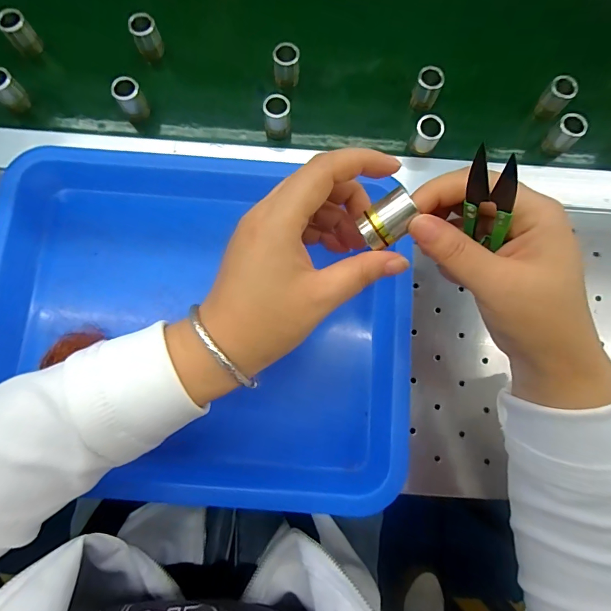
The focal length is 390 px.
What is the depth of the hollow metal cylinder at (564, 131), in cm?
34.5
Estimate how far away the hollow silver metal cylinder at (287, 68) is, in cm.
35.6
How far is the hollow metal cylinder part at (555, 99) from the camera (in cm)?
35.4
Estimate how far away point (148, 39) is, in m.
0.345
